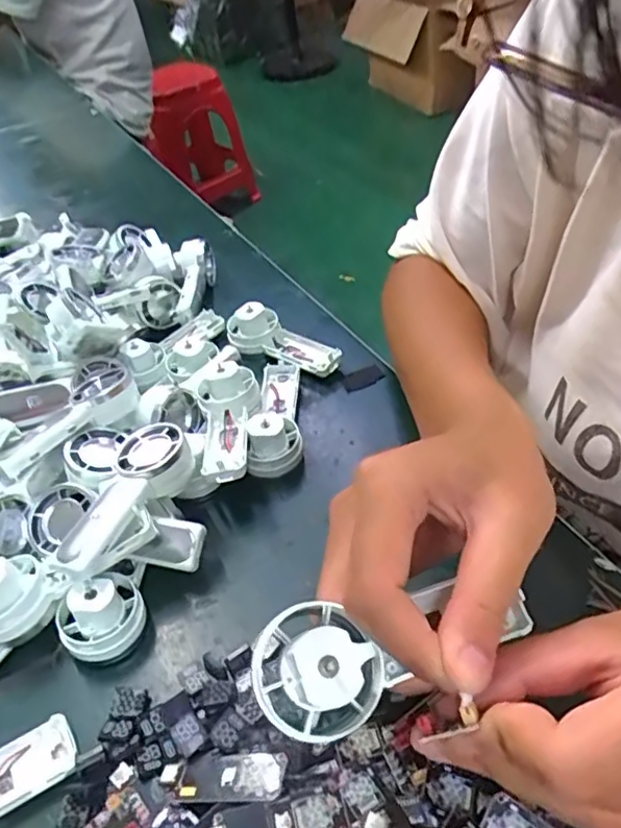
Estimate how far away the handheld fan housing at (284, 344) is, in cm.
44.0
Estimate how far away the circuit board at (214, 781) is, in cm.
24.4
